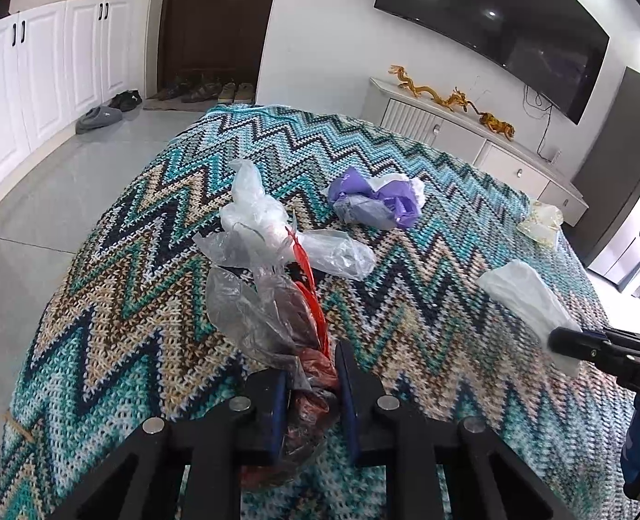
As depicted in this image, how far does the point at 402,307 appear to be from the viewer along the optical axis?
0.557ft

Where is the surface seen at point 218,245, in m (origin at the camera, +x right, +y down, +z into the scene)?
(-0.057, -0.009, 0.153)

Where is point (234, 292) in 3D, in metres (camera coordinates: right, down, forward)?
(-0.031, 0.012, 0.100)

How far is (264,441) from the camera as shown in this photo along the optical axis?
0.205ft

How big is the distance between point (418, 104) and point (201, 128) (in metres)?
1.201

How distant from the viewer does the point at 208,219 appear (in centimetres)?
17.9

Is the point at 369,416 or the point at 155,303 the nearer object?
the point at 369,416

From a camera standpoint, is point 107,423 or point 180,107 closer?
point 107,423

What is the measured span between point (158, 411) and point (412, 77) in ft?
5.508

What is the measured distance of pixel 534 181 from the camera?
135.3 centimetres

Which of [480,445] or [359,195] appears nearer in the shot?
[480,445]

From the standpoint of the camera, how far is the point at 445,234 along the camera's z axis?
0.787 feet

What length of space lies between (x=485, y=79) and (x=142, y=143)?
191.9 centimetres

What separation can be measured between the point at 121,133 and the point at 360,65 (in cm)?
136.2

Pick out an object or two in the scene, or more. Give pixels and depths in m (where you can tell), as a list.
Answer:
- purple bag [373, 200]: 0.192 m
- zigzag knitted cover [132, 288]: 0.131 m
- low white TV cabinet [456, 126]: 1.195 m
- cloudy clear bag [257, 210]
- grey floor [17, 251]

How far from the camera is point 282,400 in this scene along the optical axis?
80 millimetres

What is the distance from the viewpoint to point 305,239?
15.7 centimetres

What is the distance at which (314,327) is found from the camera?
103mm
